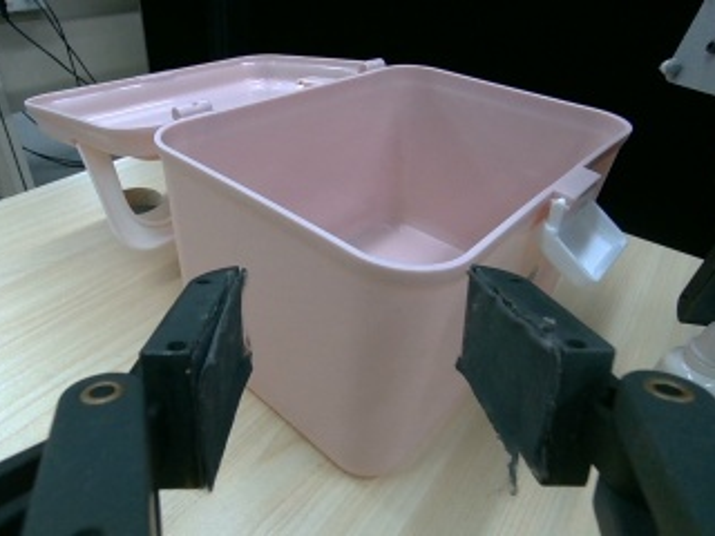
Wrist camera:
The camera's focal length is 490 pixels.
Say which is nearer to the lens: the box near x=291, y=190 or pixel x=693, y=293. Pixel x=693, y=293.
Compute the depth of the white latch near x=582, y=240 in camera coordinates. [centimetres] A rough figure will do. 21 cm.
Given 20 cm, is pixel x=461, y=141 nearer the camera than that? Nope.
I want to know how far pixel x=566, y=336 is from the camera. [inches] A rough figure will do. 3 in.
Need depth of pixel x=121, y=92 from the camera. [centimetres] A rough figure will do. 34 cm.
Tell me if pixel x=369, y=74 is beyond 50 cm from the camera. Nope.
